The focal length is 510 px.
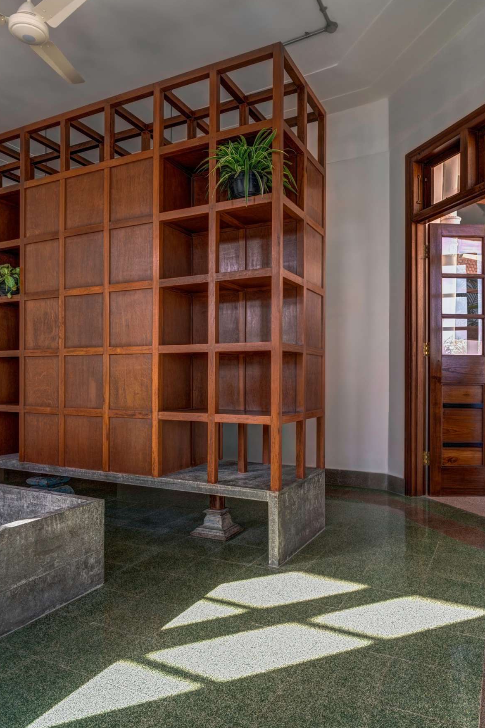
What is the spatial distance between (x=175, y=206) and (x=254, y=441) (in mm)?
2553

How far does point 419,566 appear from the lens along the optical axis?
2.86 meters

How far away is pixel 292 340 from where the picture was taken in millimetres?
3446

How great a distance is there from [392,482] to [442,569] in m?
1.83

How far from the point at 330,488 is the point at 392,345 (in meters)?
1.46

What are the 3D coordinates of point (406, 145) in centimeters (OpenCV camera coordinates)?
(144, -192, 446)

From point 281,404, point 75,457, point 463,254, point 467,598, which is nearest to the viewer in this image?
point 467,598

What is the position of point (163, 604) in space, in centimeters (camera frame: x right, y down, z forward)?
(-37, 112, 236)

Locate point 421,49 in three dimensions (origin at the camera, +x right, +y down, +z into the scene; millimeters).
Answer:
(1396, -2450, 3960)

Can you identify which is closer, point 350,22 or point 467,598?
point 467,598

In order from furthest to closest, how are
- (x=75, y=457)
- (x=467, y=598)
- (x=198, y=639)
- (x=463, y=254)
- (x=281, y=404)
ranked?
(x=463, y=254)
(x=75, y=457)
(x=281, y=404)
(x=467, y=598)
(x=198, y=639)

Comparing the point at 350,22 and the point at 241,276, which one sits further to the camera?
the point at 350,22

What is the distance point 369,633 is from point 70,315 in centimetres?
279

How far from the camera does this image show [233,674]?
1.81 meters

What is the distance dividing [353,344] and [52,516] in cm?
332

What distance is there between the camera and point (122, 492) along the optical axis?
4.58 metres

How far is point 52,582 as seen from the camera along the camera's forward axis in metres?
2.28

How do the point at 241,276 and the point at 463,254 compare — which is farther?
the point at 463,254

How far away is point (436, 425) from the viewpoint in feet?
14.7

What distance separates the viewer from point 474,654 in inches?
76.8

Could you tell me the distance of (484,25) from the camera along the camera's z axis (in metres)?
3.52

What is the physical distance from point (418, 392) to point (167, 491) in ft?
7.97

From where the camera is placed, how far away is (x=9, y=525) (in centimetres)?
213
